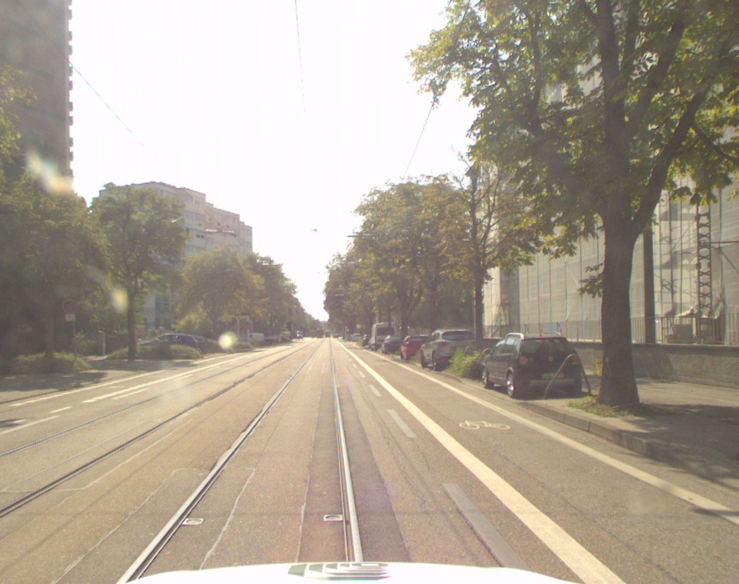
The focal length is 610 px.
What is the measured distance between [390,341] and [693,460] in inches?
1491

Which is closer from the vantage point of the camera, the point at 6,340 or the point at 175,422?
the point at 175,422

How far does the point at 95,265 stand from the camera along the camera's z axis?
2651cm

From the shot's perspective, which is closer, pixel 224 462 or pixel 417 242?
pixel 224 462

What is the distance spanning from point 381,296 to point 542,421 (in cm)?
4115

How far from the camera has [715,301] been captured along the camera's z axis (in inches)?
879

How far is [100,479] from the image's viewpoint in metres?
6.21

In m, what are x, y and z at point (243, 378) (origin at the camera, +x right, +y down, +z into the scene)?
(-4.37, 2.94, 20.69)

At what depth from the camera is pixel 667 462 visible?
7.64 metres

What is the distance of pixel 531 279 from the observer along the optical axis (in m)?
50.9

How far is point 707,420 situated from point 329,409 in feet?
21.0

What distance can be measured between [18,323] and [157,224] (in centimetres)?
1007

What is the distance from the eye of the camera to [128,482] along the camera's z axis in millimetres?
6033

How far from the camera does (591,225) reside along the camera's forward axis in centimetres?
1414

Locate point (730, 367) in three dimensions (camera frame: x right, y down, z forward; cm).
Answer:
(812, 172, 1441)

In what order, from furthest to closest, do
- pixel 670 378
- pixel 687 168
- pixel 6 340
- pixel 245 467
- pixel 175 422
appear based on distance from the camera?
pixel 6 340 → pixel 670 378 → pixel 687 168 → pixel 175 422 → pixel 245 467

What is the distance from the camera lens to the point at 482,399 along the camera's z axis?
14227 mm

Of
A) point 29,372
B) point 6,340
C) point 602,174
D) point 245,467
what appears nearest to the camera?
point 245,467

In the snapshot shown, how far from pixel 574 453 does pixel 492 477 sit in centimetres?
202

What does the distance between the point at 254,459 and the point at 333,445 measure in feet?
4.23

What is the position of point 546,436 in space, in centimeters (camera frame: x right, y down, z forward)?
(257, 212, 912)

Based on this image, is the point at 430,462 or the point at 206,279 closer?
the point at 430,462

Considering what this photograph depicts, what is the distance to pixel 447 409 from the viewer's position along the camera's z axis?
1209 cm
